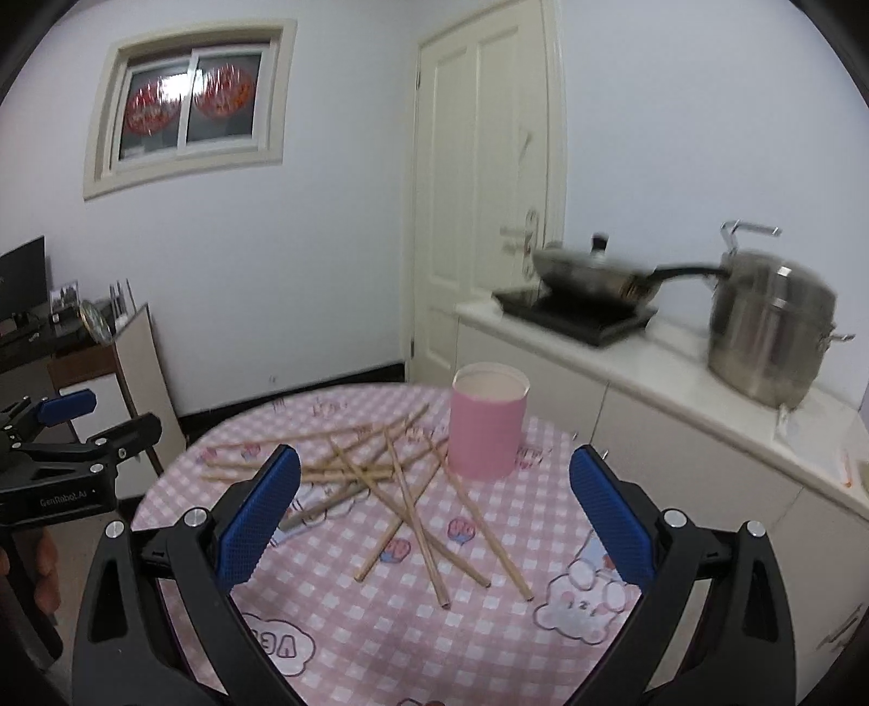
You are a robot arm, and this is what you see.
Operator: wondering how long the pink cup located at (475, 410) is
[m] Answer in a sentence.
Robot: The length of the pink cup located at (475, 410) is about 0.132 meters.
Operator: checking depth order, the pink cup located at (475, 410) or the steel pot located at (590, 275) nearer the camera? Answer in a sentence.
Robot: Depth-wise, of the pink cup located at (475, 410) and the steel pot located at (590, 275), the nearer is the pink cup.
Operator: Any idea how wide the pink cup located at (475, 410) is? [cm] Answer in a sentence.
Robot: The breadth of the pink cup located at (475, 410) is about 7.5 centimeters.
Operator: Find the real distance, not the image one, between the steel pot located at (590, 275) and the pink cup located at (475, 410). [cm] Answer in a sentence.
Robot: The steel pot located at (590, 275) and the pink cup located at (475, 410) sit about 42.8 centimeters from each other.
